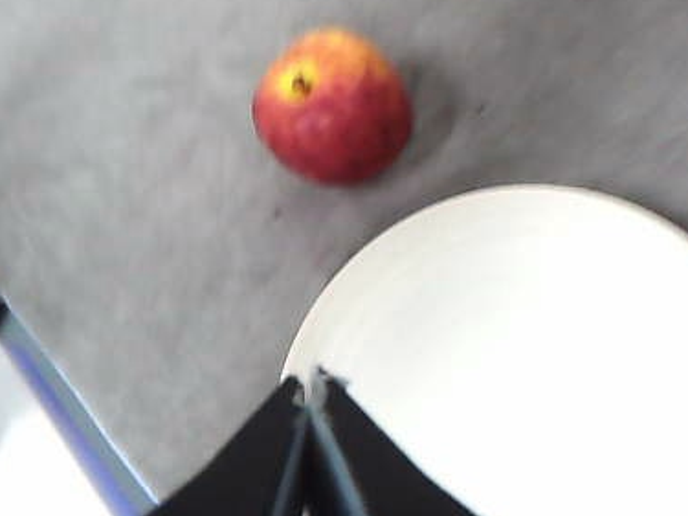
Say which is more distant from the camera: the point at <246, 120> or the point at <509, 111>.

point at <246, 120>

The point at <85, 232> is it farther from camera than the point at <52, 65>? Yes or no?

No

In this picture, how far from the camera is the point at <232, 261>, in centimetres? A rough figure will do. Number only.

45

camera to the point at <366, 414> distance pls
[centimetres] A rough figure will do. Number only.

11

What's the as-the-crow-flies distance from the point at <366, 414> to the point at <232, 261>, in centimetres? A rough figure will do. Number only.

35

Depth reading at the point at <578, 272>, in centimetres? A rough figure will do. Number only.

35

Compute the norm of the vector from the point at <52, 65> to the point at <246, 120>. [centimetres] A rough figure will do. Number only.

21

